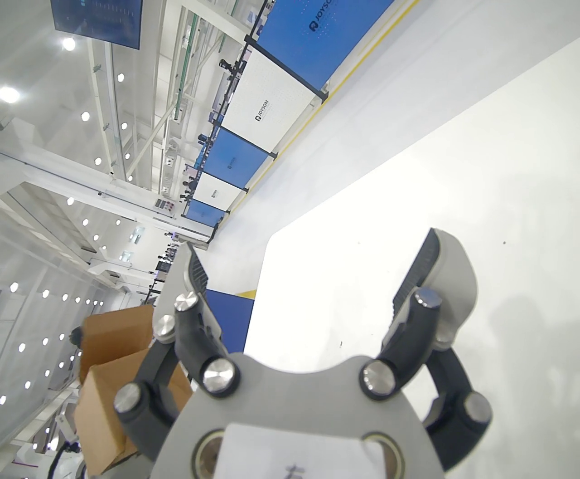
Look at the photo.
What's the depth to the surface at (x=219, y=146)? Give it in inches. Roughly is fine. The camera is 156 inches from the surface at (x=219, y=146).
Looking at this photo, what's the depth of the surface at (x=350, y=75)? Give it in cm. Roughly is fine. Estimated at 258 centimeters.
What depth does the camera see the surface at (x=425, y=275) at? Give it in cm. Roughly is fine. Roughly 8 centimeters from the viewpoint.
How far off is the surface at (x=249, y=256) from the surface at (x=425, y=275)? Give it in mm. Best guess: 3127 millimeters.
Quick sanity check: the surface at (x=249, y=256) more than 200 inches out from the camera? no
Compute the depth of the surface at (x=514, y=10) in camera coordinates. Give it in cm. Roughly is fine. I'd say 106 centimeters.
